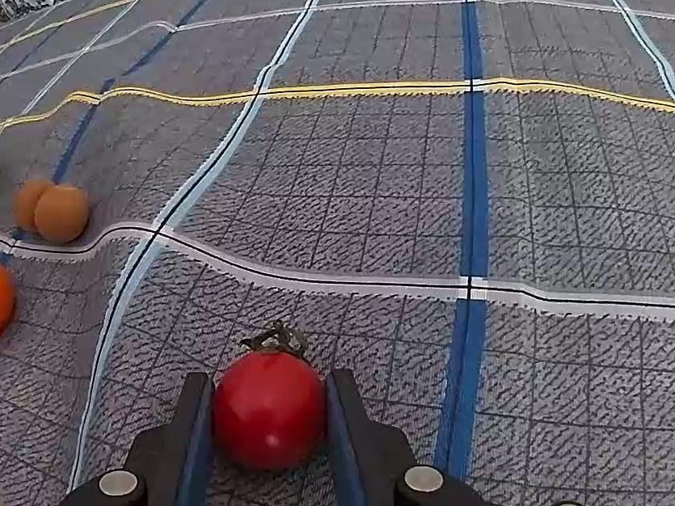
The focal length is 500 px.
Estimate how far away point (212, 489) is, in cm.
11.7
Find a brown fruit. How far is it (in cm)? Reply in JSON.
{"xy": [61, 212], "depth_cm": 19.7}
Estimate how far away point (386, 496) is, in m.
0.076
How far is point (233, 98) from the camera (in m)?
0.245
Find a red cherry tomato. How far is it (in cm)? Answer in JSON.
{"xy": [268, 406], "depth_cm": 10.7}
